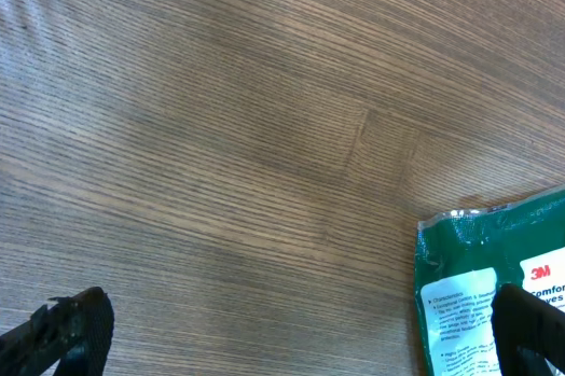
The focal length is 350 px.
Operator: How far does the hand have to reach forward to get level with the green package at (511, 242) in centimeters?
Robot: The green package is 11.5 cm ahead.
